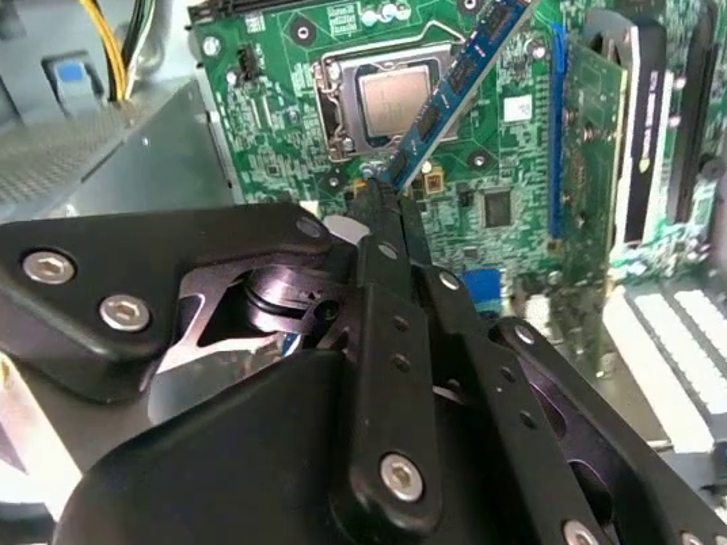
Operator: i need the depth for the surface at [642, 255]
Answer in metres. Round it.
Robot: 0.30
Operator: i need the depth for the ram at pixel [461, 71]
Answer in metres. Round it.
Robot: 0.18
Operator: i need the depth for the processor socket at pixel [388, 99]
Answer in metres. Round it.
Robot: 0.25
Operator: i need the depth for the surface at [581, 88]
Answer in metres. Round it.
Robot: 0.22
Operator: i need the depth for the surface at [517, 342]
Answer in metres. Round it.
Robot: 0.12
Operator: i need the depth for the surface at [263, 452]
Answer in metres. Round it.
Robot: 0.07
